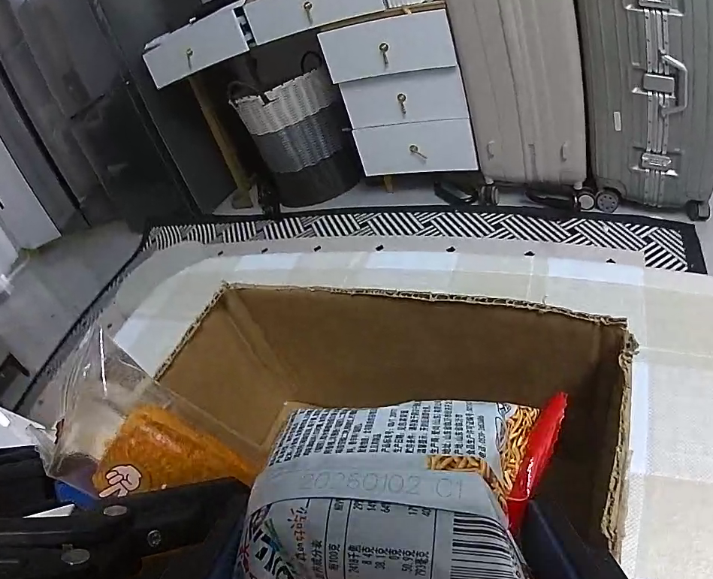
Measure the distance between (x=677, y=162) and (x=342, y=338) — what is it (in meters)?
1.12

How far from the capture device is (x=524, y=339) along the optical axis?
17.1cm

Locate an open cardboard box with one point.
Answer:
(372,334)

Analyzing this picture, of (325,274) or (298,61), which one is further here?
(298,61)

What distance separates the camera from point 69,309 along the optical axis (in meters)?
1.74

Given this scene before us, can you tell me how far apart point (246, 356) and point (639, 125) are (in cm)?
109.4

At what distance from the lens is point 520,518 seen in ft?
0.29

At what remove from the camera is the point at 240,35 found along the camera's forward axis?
124.1 centimetres

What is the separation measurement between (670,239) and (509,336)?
1.09 metres

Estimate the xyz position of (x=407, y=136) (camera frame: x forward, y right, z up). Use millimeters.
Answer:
(1284, 138, 449)

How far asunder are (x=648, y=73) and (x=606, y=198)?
1.245 feet

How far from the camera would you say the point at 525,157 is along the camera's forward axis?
1.15 meters

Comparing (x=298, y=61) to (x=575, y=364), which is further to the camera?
(x=298, y=61)

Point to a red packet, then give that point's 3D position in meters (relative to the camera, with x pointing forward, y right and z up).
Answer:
(537, 454), at (0.098, 0.043, -0.038)

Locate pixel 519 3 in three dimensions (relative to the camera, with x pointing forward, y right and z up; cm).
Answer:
(87.3, 34.6, 68.6)

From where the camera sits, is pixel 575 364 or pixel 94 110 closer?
pixel 575 364

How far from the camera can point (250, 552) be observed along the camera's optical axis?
3.46 inches

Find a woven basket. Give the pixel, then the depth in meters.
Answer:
(297, 131), 1.396 meters

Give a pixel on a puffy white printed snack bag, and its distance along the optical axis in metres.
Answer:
(394, 514), 0.083 metres

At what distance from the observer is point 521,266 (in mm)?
326

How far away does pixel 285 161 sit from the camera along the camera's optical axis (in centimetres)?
147.3
